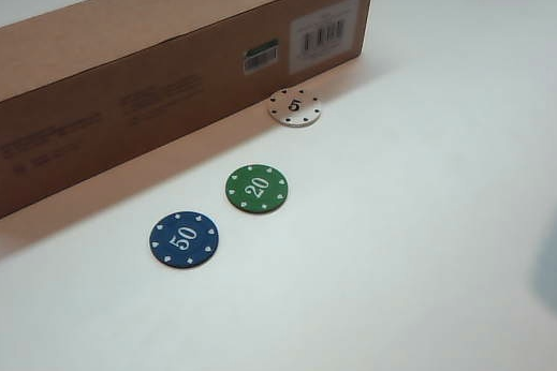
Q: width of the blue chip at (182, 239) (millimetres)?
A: 38 mm.
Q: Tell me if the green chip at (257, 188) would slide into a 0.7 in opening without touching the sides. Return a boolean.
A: False
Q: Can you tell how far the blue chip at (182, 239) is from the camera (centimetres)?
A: 27.3 cm.
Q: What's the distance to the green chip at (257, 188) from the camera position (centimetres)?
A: 29.7 cm.
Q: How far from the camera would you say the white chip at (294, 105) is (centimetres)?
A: 34.1 cm.
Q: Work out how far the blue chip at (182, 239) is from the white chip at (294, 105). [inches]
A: 5.3 in.
